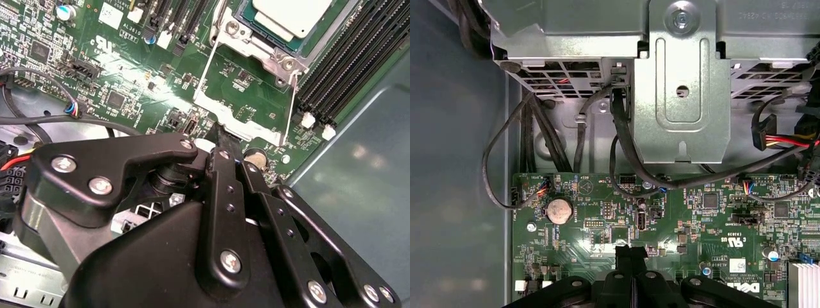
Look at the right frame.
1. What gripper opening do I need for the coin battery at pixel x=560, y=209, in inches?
0.8
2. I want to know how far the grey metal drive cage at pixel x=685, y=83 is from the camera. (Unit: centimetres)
12.5
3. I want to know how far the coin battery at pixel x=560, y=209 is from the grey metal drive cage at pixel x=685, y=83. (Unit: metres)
0.134
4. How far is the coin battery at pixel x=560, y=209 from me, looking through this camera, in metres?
0.201
